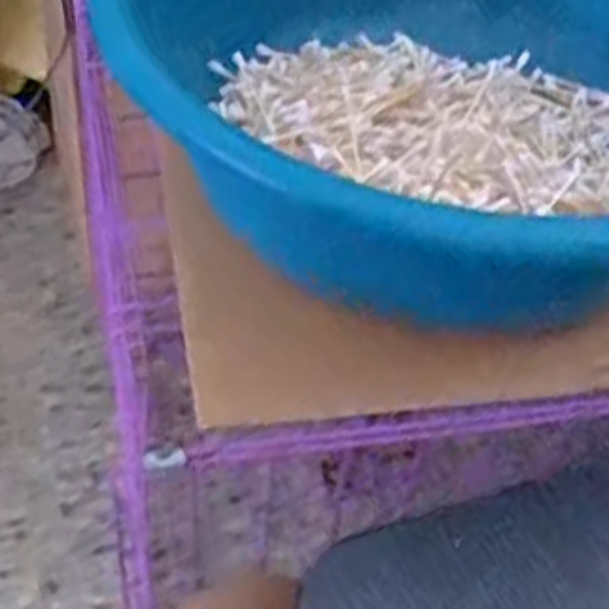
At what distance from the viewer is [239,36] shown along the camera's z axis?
696 mm

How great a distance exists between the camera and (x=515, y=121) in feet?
2.169

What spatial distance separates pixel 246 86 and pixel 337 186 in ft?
0.602

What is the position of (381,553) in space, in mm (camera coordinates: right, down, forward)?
(35, 114, 525)

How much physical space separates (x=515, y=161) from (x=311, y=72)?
14.3 centimetres

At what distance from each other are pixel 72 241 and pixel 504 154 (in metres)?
0.775

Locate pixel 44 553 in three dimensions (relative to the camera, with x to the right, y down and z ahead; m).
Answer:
(-0.241, 0.229, 1.053)

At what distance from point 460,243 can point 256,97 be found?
207 millimetres

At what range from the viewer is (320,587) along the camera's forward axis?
51.9cm

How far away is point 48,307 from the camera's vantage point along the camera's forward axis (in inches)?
48.82

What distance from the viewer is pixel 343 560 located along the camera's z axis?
523mm

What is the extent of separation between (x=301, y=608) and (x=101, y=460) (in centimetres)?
62.8

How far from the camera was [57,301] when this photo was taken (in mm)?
1243

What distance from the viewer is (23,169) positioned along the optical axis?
4.332ft

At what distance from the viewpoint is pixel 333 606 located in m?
0.516

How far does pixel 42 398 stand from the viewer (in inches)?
45.85

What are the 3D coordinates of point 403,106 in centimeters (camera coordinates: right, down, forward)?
(5.8, -11.6, 64.4)
